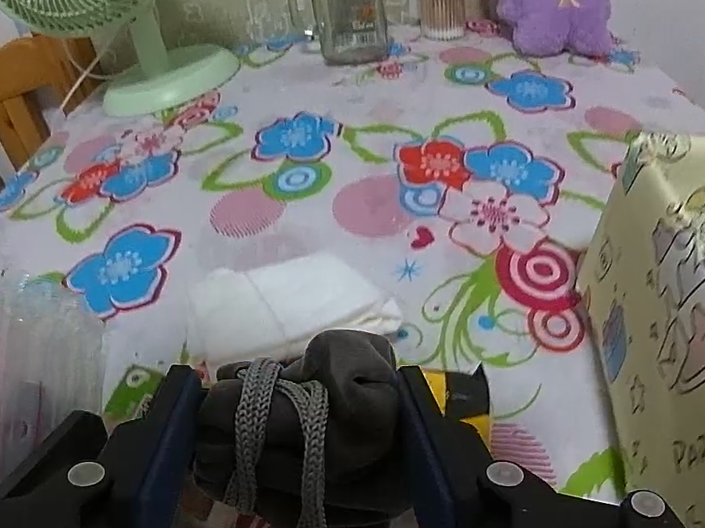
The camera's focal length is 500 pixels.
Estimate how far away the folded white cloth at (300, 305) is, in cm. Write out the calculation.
Actual span ≈ 9.0 cm
Edges: (188, 323), (383, 292)
Apparent span = sqrt((383 - 188)^2 + (323 - 292)^2) = 197 px
Distance = focal length * actual span / apparent span = 500 * 9.0 / 197 = 22.8 cm
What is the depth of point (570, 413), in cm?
18.1
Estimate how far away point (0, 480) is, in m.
0.105
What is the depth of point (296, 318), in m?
0.218
